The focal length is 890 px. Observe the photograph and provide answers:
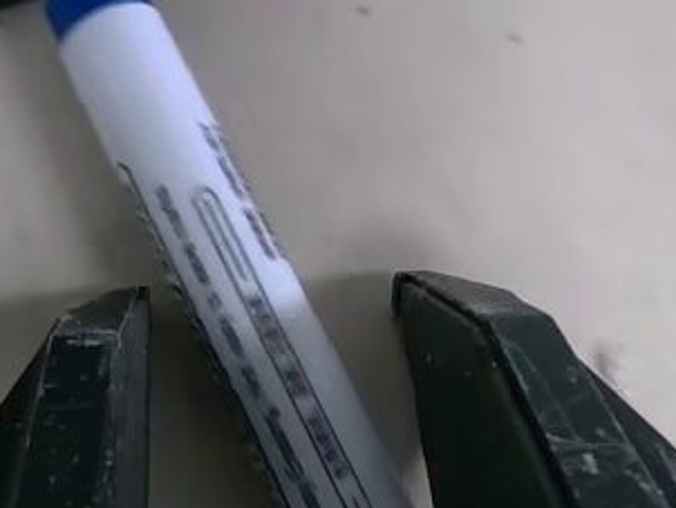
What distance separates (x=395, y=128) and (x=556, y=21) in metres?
0.028

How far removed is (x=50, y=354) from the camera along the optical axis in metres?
0.078

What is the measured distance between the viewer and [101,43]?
0.105m

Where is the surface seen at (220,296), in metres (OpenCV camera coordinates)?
(-0.013, 0.005, 0.098)

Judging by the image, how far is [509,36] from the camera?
125 millimetres

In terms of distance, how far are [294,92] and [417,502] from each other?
0.178ft

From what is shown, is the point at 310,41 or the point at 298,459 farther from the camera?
the point at 310,41

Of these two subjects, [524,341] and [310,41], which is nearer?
[524,341]

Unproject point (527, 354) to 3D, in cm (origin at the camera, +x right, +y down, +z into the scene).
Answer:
(1.6, 0.9, 8.0)

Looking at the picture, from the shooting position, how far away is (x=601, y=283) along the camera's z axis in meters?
0.116

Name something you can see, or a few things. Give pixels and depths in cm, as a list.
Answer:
- blue marker [233, 292]: 9.8 cm

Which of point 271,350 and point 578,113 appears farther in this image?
point 578,113

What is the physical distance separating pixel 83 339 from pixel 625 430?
4.6 centimetres

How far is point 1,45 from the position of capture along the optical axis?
11.8 cm

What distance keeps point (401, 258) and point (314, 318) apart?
18mm

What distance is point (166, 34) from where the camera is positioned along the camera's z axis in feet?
0.358

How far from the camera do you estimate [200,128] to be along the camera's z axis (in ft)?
0.341

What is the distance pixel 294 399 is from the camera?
0.315 feet
